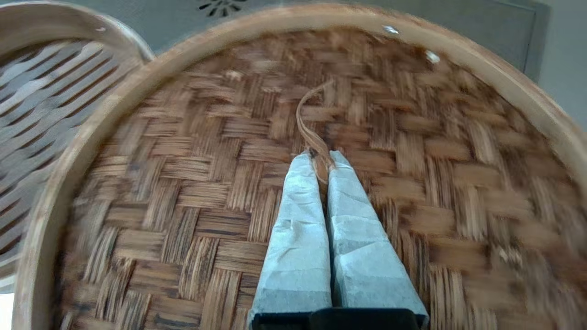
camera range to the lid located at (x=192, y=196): 6.2 inches
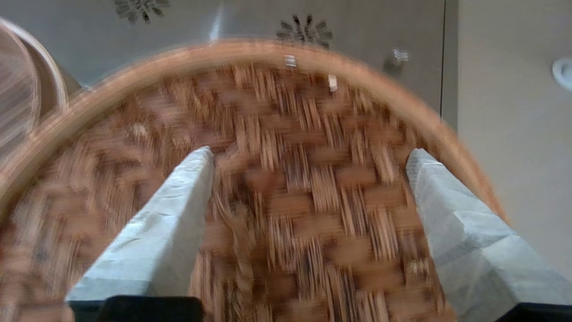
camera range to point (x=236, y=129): 6.7 inches
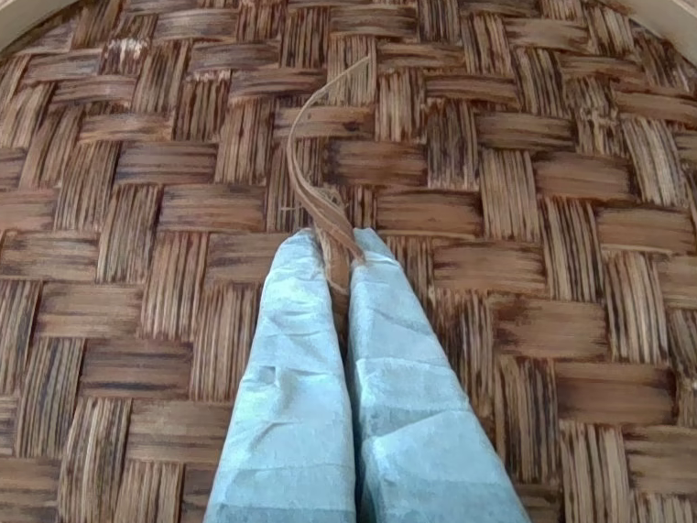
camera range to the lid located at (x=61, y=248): 5.8 inches
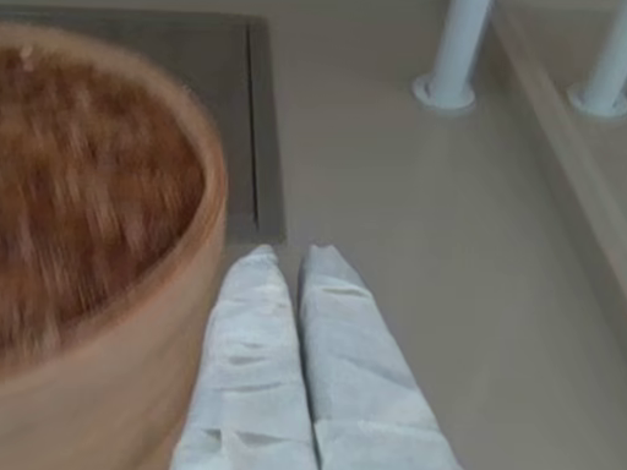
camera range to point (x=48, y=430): 11.5 inches
